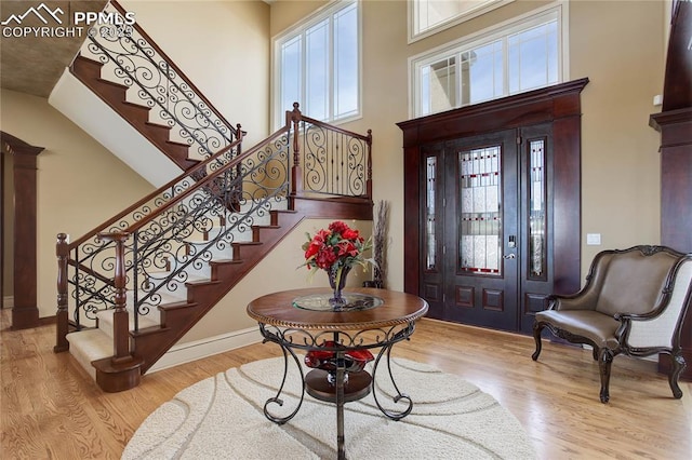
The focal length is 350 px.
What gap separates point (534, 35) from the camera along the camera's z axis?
404 cm

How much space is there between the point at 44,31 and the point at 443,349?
459cm

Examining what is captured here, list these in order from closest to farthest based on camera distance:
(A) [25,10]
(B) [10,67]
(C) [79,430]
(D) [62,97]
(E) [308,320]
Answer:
(E) [308,320] → (C) [79,430] → (A) [25,10] → (B) [10,67] → (D) [62,97]

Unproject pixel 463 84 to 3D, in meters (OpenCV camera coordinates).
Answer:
(1.54, -1.91, 4.60)

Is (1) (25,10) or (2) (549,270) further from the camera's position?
(2) (549,270)

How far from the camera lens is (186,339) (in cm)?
325

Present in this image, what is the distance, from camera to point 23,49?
10.7 feet

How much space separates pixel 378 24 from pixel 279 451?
18.5 feet

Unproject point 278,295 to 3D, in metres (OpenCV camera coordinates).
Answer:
(-0.46, 0.45, 2.40)

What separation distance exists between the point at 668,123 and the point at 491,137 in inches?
64.5

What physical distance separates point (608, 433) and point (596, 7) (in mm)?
3891

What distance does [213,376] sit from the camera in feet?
9.52

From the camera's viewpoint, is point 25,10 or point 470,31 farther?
point 470,31

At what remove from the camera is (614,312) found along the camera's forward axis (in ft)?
9.91

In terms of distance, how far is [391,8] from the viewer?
5.21 m

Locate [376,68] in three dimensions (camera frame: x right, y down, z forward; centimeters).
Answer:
(47, -248, 537)

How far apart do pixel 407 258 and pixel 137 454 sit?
12.3ft

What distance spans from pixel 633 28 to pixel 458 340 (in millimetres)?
3528

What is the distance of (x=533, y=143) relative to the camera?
12.9 ft

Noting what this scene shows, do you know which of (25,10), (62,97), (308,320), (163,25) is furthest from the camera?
(163,25)

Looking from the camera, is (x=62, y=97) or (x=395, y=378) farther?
(x=62, y=97)

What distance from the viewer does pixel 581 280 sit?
141 inches

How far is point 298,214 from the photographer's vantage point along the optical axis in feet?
13.7
